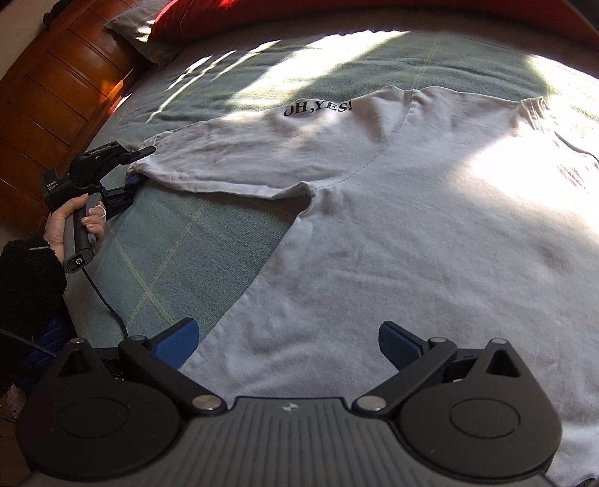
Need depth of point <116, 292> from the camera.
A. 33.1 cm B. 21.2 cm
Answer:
A
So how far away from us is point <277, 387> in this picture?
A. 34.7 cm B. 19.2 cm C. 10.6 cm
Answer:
B
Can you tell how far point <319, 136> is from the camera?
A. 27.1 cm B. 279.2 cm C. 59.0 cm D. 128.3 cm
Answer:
A
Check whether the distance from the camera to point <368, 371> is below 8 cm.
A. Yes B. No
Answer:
B
